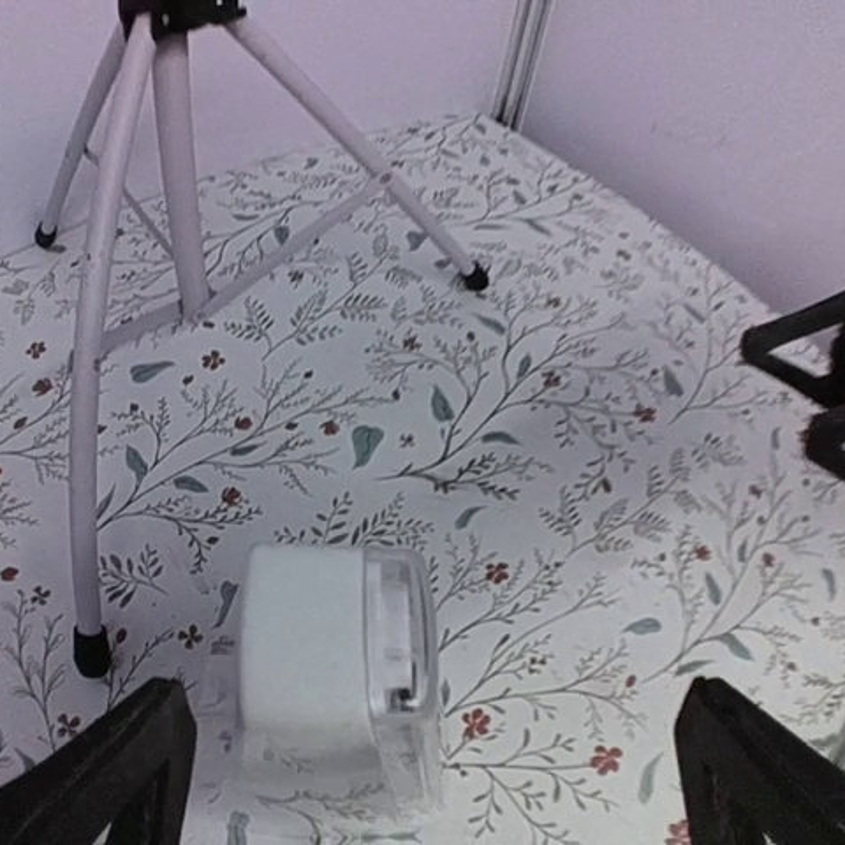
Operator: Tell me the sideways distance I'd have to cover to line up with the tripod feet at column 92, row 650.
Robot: Left: 0.167 meters
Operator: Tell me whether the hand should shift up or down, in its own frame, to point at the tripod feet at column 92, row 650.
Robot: Down
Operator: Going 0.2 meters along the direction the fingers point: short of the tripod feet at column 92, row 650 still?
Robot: No
